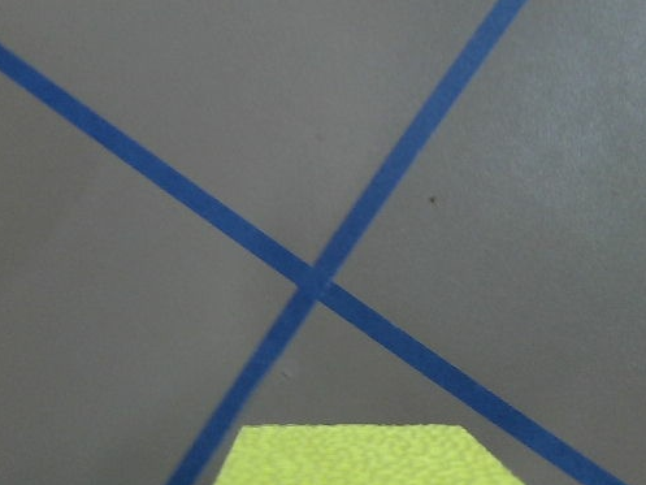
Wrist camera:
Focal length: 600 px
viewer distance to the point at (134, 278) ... 0.257 m
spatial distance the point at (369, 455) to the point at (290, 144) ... 0.160 m
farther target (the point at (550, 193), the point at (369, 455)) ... the point at (550, 193)
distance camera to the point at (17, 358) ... 0.257 m
